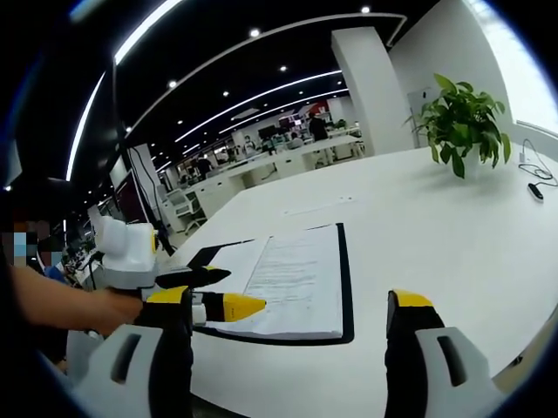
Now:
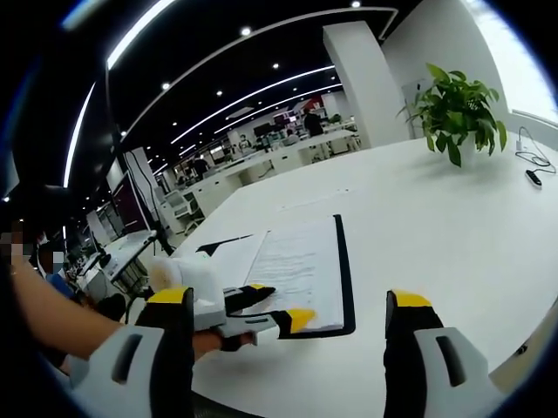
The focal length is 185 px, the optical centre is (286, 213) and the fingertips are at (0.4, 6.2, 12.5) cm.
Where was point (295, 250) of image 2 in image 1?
[296, 257]
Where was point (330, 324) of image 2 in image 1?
[330, 332]
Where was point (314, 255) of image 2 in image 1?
[315, 263]
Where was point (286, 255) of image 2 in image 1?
[287, 262]
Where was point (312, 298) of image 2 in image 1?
[312, 305]
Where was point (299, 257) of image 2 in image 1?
[301, 264]
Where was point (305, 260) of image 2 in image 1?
[307, 268]
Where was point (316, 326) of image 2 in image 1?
[315, 334]
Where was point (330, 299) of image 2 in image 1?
[330, 307]
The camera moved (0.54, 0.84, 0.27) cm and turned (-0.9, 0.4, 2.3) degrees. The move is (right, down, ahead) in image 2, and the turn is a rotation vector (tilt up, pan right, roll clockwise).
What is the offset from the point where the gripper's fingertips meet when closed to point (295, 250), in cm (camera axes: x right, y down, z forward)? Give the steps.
Match in image 1: (296, 257)
Lens distortion: small
With the camera's turn undone = (296, 257) rotated by (0.9, -0.4, -2.3) degrees = (296, 254)
Disparity in y = 254 - 250 = 4 px, too small to triangulate
Depth by eye ≈ 38.5 cm
Right of the camera = (x - centre x) * depth / focal length = (295 - 286) * 38.5 / 185 = 1.9 cm
Down from the camera = (y - centre y) * depth / focal length = (250 - 213) * 38.5 / 185 = 7.7 cm
From the fingertips = (right, down, depth) - fingertips = (1.9, 7.7, 38.5) - (0.4, 6.2, 12.5) = (1.5, 1.5, 26.0) cm
If I closed now, would that point be between the fingertips? no
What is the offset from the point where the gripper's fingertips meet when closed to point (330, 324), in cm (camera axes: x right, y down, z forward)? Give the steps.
Match in image 1: (330, 332)
Lens distortion: too large to triangulate
Depth by eye ≈ 20.2 cm
Right of the camera ≈ 5.8 cm
Down from the camera ≈ 14.2 cm
From the fingertips = (right, down, depth) - fingertips = (5.8, 14.2, 20.2) - (0.4, 6.2, 12.5) = (5.4, 8.0, 7.7) cm
If I closed now, would that point be between the fingertips? no
